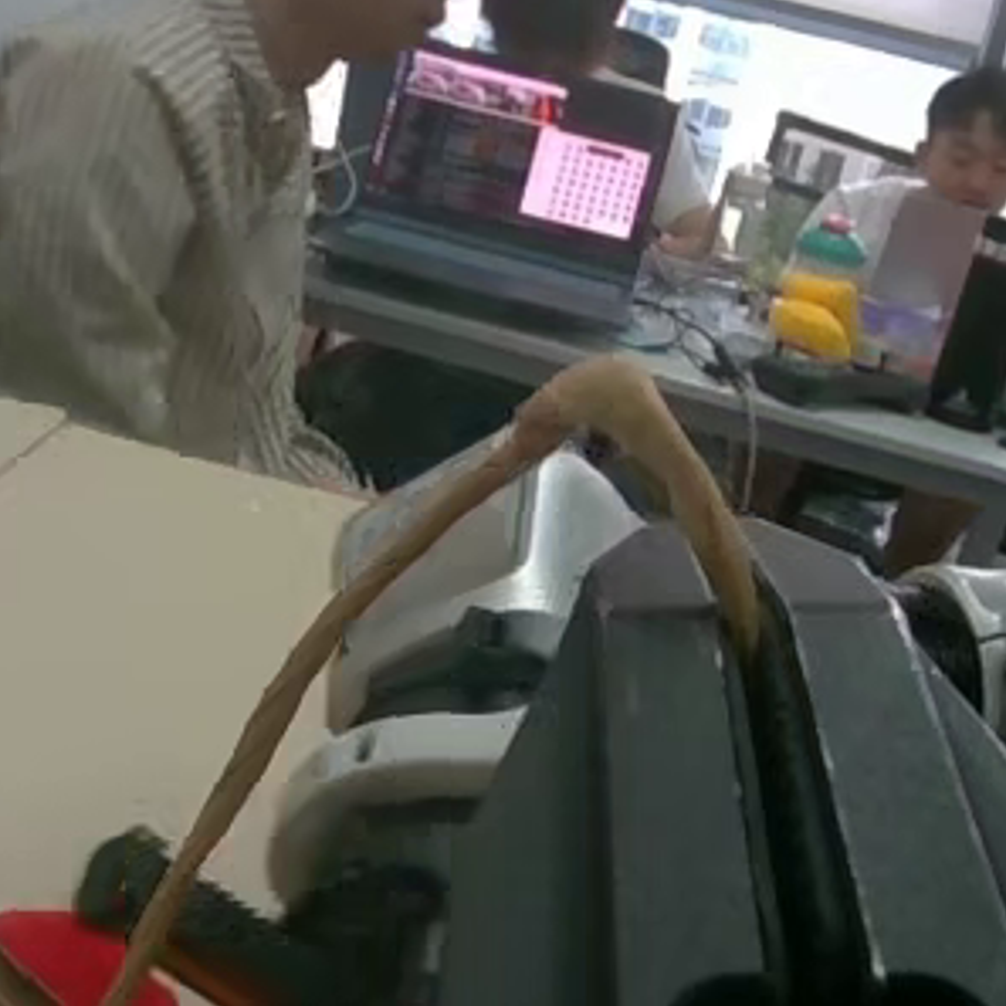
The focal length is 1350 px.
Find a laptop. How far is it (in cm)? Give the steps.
Position in the image: (509, 184)
Endpoints: (373, 153), (647, 214)
Size in the image = sqrt((647 - 373)**2 + (214 - 153)**2) = 281 px
True size ~ 28.1 cm
Depth = focal length * true size / size in the image = 1350 * 28.1 / 281 = 135.0 cm
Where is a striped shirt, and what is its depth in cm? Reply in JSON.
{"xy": [110, 279], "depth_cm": 90.4}
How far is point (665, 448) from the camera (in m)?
0.083
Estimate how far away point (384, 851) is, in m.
0.202
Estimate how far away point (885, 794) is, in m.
0.065
